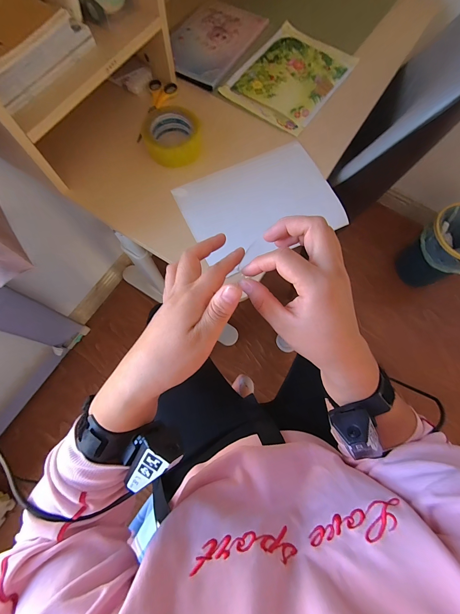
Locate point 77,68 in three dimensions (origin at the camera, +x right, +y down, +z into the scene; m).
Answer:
(-0.254, -0.397, 0.447)

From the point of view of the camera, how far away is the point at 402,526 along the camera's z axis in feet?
0.709

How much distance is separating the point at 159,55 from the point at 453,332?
136.4cm

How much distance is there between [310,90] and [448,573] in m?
0.756

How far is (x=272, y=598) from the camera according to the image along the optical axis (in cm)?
19.5

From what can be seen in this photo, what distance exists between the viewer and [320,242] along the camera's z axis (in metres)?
0.219

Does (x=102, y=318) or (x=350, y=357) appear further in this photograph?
(x=102, y=318)

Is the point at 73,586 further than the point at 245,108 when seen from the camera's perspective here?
No

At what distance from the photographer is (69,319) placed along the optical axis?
1.020 meters

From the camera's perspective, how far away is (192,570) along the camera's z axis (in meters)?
0.218

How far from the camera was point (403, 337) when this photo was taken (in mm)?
1125

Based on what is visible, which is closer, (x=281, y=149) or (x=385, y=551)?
(x=385, y=551)

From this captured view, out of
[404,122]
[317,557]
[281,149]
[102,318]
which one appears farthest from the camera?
[102,318]

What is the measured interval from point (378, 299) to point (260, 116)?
0.914m

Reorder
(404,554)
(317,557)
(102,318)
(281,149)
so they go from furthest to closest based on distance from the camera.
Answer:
(102,318) → (281,149) → (317,557) → (404,554)

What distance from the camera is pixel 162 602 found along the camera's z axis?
18.9 cm

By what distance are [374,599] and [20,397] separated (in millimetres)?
1164

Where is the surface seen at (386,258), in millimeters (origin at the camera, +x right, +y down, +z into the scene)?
(692, -215, 1189)

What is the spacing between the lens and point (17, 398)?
0.958 m

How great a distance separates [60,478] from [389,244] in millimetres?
1350

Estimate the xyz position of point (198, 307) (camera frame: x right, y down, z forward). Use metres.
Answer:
(-0.026, 0.000, 0.219)

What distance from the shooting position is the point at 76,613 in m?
0.189

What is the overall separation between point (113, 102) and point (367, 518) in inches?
30.84
